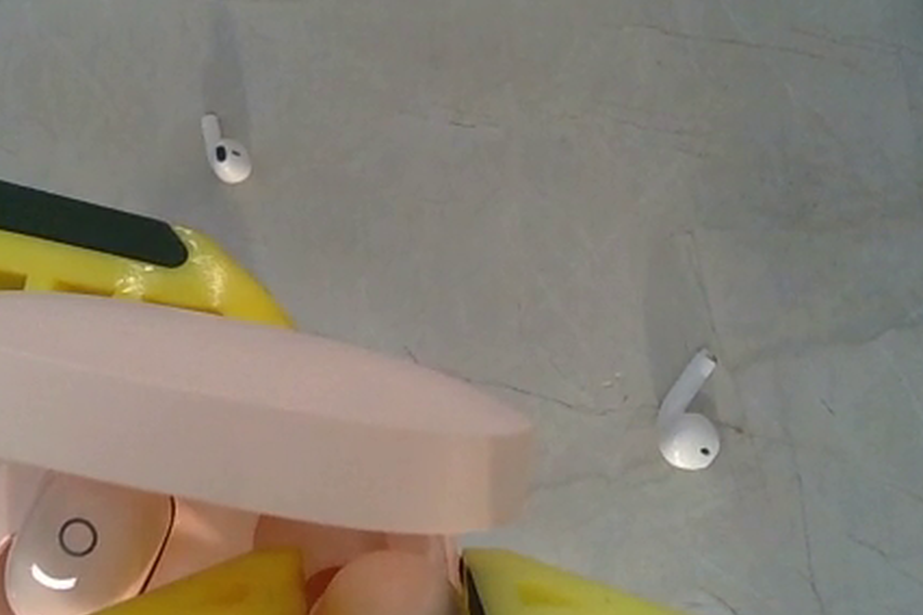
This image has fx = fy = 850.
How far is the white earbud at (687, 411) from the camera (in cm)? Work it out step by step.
Actual size ≈ 2.8 cm
Endpoints: (686, 369), (689, 469)
Size in the image = √((689 − 686)² + (469 − 369)²) = 100 px
Depth = focal length × actual size / size in the image = 850 × 2.8 / 100 = 23.8 cm
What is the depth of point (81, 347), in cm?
6.6
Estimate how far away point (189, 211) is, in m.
0.316
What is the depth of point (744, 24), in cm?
25.7
